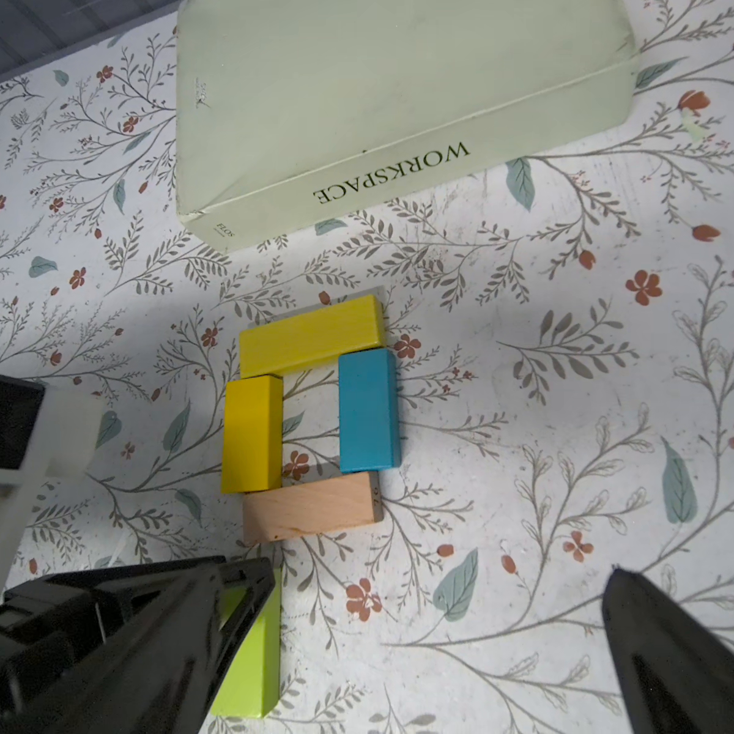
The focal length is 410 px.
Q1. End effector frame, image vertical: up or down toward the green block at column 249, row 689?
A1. down

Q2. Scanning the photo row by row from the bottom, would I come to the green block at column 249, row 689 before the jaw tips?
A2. yes

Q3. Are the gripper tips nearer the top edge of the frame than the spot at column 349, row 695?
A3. yes

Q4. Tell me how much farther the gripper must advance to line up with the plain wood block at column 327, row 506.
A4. approx. 96 millimeters

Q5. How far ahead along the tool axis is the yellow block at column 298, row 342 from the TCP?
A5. approx. 157 millimeters

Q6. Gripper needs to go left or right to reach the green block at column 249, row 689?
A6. left

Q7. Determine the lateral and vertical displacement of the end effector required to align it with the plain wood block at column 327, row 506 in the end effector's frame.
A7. left: 48 millimeters, down: 70 millimeters

